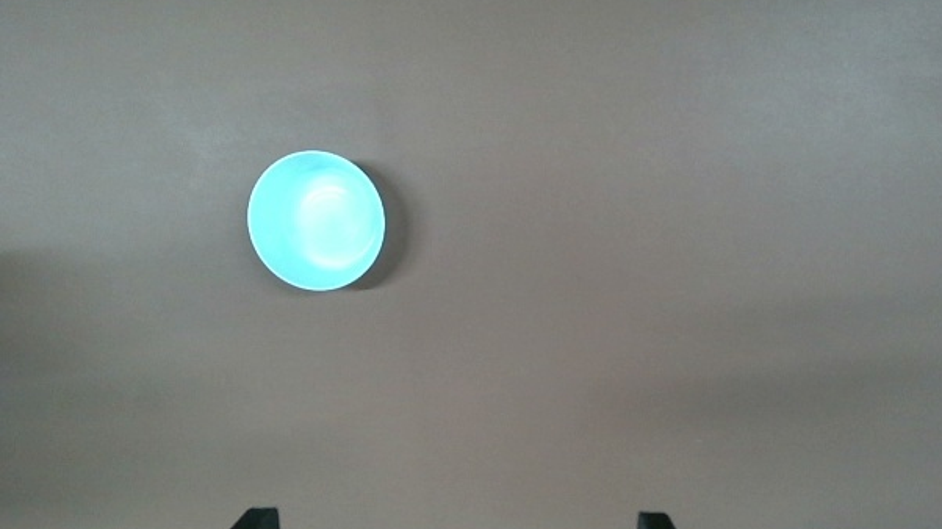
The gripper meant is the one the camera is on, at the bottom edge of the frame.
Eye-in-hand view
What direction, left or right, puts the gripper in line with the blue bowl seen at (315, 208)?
Left
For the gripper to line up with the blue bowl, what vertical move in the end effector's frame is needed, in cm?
Up: 10.1 centimeters
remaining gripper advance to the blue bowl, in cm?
40.8 centimeters
